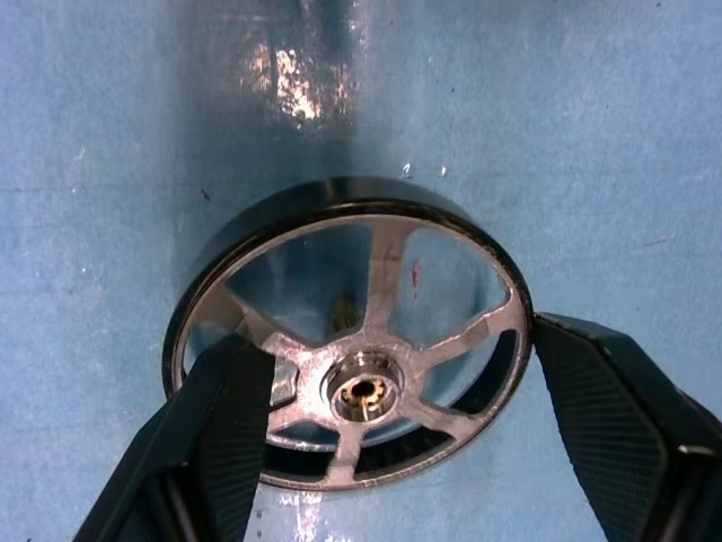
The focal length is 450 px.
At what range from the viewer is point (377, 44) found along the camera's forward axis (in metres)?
0.10

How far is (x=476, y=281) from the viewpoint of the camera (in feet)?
0.41

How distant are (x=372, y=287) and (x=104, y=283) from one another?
6.7cm

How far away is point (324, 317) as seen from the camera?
120 mm

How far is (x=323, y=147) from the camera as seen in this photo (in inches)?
4.26

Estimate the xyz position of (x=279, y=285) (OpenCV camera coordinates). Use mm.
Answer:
(-23, 1, 116)

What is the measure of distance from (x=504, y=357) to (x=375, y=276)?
4.3cm

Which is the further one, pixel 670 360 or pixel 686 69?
pixel 670 360

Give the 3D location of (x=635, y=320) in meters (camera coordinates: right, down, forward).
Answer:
(0.086, 0.013, 0.142)

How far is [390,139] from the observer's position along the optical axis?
0.11m

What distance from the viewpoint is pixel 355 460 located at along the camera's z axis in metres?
0.12

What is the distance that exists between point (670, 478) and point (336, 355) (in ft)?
0.21

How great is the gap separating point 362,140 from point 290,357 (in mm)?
55

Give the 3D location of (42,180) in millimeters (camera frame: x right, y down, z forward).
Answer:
(-74, -23, 99)

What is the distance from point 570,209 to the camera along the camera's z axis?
125mm

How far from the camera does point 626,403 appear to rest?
0.07 m

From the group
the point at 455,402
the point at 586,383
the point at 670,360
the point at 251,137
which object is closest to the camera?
the point at 586,383

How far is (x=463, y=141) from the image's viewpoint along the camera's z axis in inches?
4.46

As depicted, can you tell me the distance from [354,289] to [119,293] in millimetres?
60

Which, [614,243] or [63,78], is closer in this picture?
[63,78]

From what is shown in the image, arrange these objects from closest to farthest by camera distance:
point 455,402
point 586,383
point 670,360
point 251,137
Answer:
1. point 586,383
2. point 251,137
3. point 455,402
4. point 670,360

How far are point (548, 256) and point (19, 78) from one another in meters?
0.14

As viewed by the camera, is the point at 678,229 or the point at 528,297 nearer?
the point at 528,297
